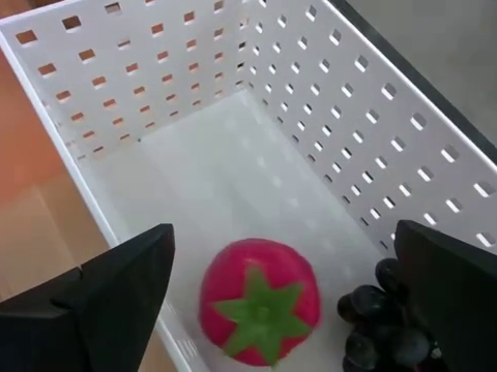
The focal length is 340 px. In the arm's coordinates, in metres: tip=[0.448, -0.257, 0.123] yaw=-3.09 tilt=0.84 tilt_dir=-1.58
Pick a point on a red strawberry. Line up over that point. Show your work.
Red strawberry: at (260, 301)
Spot straight below the gripper: (278, 270)
Gap right in the picture ≈ -0.008 m
Gap up in the picture ≈ -0.014 m
Picture right, in the arm's axes = (cos(yaw), sin(yaw)) = (cos(-3.09), sin(-3.09)) = (-0.999, -0.052)
Picture up, in the arm's axes = (-sin(yaw), cos(yaw)) = (0.052, -0.999)
Move = gap right × picture right + gap up × picture up = -0.008 × (-0.999, -0.052) + (-0.014) × (0.052, -0.999) = (0.007, 0.014) m
New position = tip + move = (0.448, -0.257) + (0.007, 0.014) = (0.455, -0.243) m
Distance to move = √(0.007² + 0.014²) = 0.016 m
Lined up to begin with (within 0.02 m)? 0.016 < 0.02, so yes
